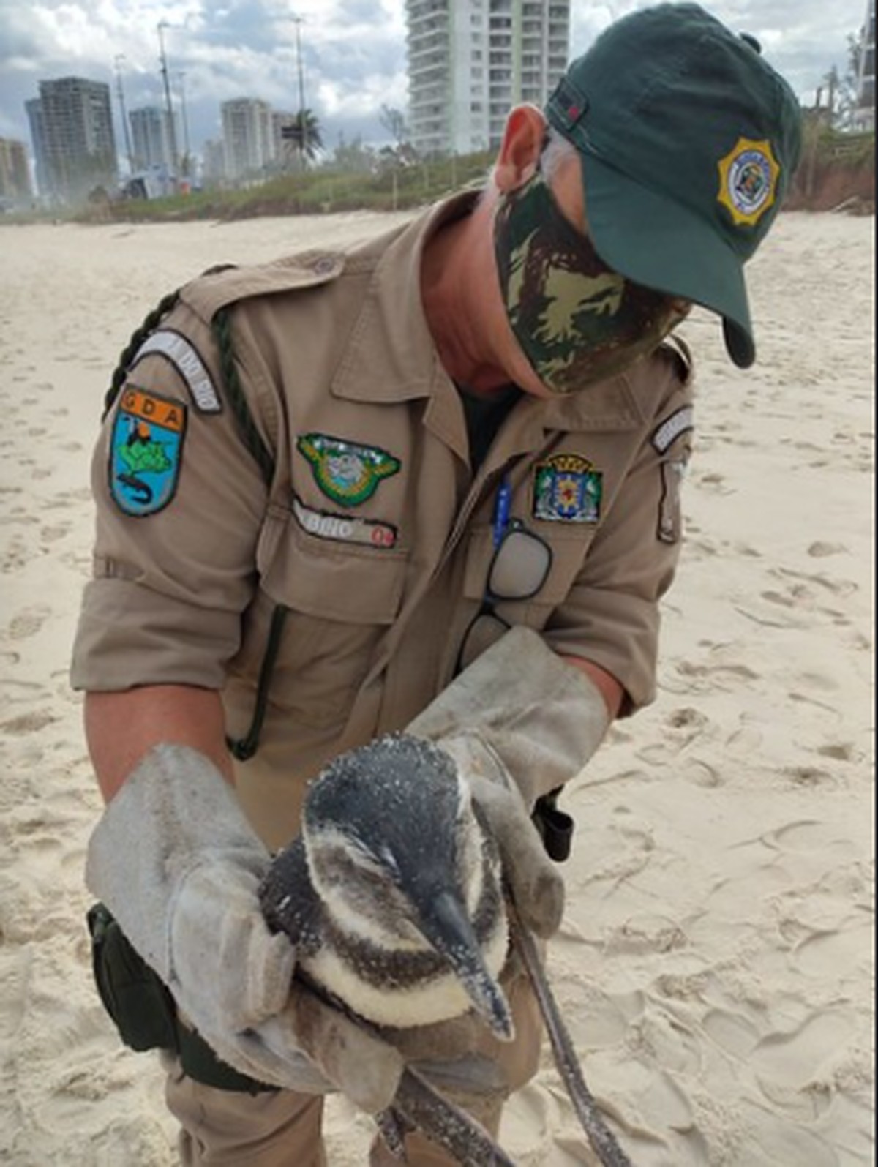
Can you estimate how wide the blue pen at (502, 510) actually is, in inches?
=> roughly 0.5 in
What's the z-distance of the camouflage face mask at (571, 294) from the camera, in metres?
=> Approximately 1.276 m.
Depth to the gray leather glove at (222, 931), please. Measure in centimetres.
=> That's 114.4 cm.
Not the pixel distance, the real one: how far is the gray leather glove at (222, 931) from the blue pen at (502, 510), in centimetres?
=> 43.8 cm or so.
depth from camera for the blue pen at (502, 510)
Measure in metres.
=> That's 1.386 m.
